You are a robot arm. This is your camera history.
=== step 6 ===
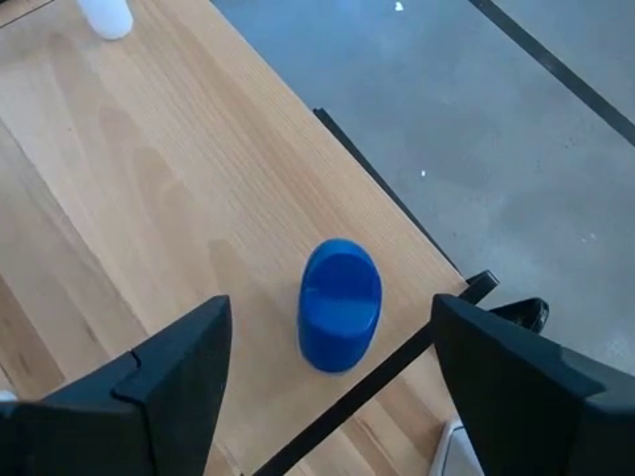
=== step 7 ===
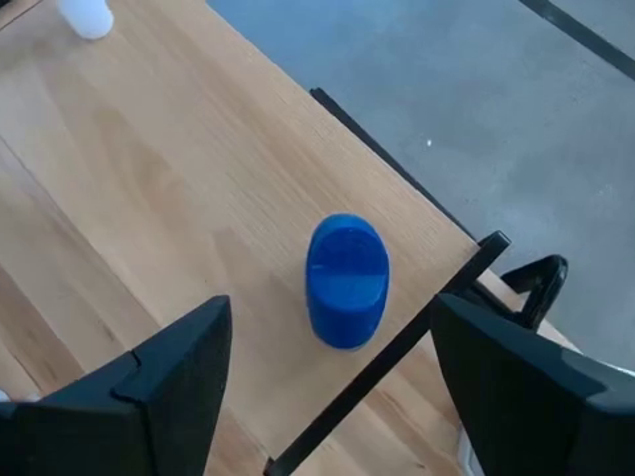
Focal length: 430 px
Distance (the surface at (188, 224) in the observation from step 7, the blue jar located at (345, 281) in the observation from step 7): 14.9 cm
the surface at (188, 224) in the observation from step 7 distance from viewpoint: 30.4 cm
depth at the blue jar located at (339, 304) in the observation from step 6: 20.6 cm
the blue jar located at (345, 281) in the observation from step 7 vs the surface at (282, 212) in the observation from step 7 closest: the blue jar located at (345, 281) in the observation from step 7
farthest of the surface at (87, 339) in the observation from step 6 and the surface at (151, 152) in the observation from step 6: the surface at (87, 339) in the observation from step 6
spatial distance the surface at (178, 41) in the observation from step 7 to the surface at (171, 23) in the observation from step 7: 2.0 cm
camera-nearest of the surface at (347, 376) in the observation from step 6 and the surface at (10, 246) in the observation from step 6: the surface at (347, 376) in the observation from step 6
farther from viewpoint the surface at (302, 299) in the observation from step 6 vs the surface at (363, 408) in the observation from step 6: the surface at (363, 408) in the observation from step 6
